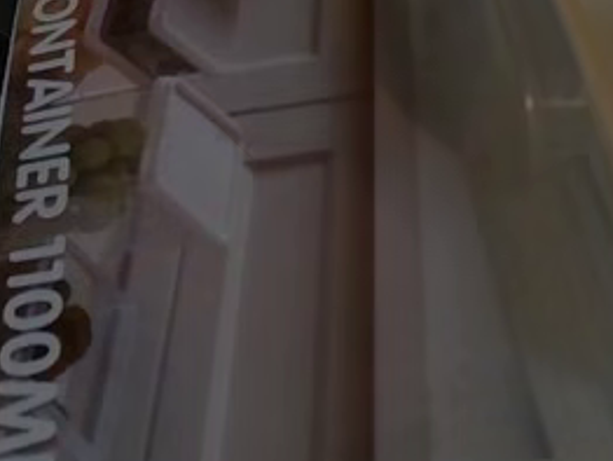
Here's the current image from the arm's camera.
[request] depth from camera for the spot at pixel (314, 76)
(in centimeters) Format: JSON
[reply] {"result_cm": 8.6}
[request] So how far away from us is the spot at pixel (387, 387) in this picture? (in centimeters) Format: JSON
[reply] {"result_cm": 7.6}
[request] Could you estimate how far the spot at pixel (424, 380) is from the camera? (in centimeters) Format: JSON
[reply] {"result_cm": 7.7}
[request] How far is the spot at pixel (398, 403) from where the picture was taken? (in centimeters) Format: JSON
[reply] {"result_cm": 7.6}
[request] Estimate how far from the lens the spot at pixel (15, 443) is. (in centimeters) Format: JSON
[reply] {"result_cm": 6.9}
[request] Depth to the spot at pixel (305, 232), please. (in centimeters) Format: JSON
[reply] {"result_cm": 8.1}
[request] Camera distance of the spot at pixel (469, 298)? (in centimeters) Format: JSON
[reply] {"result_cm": 8.0}
